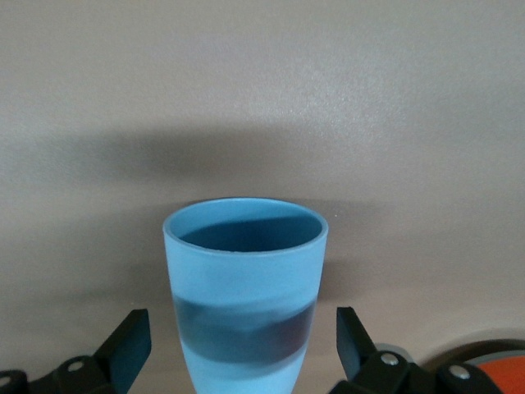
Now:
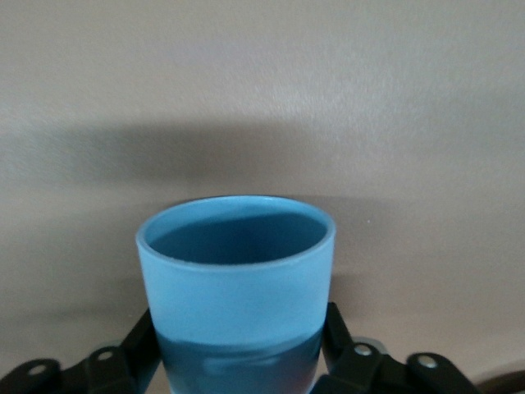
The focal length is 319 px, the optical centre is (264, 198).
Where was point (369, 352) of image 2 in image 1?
on the gripper
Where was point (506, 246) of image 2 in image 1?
[455, 233]
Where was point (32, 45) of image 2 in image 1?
[43, 74]
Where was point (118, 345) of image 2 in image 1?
on the gripper
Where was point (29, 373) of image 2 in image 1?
on the gripper
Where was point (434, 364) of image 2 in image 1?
on the gripper
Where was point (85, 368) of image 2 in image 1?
on the gripper
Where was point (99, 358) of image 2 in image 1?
on the gripper
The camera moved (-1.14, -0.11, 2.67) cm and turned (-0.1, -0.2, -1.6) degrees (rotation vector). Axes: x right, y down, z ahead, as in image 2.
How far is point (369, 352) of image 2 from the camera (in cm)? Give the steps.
Match in image 1: it moves with the camera, so can't triangulate
Depth by eye: about 10.6 cm
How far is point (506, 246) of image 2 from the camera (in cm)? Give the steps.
Match in image 1: (455, 233)
Lens distortion: small
Corrected for the turn = (455, 233) rotated by (0.1, 0.2, 1.6) degrees = (455, 238)
Parallax in x = 455 - 506 = -51 px
Pixels from centre = 455 - 264 = 191 px
Depth = (focal length * move right - pixels from centre * move ahead) / parallax = (319 * (-1.14) - 191 * 2.67) / (-51) = (-363.66 - 509.97) / (-51) = -873.63 / (-51) = 17.1 cm
